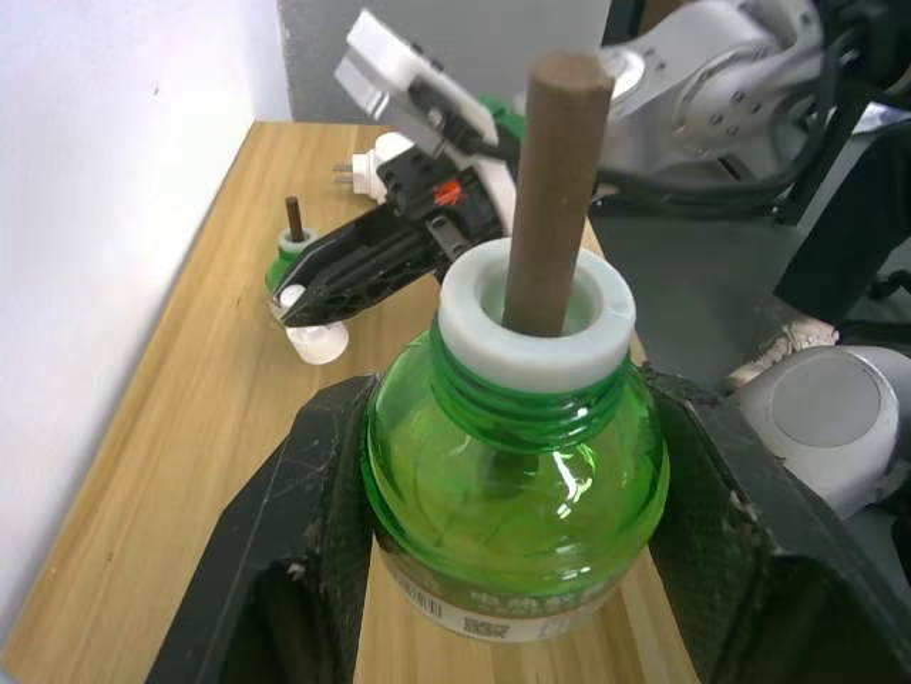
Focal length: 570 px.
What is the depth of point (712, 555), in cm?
6.7
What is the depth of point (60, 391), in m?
0.25
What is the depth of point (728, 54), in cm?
21.6
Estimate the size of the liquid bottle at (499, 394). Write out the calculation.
Actual size ≈ 5.3 cm
Opposite edges: (469, 253), (551, 636)
Apparent size = √((551 − 469)² + (636 − 253)²) = 392 px
